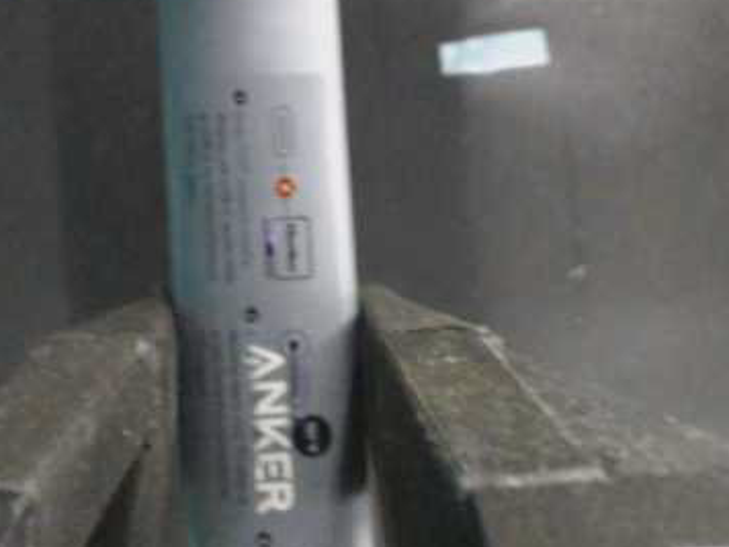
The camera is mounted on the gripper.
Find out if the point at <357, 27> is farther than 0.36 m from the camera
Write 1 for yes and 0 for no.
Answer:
0
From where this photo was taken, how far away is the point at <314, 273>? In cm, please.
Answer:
15.2 cm
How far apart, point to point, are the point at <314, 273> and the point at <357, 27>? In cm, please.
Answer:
9.3 cm
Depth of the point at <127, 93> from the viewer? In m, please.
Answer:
0.236 m
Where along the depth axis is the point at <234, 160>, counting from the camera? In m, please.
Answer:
0.153 m
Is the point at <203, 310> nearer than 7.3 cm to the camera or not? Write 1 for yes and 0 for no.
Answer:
0
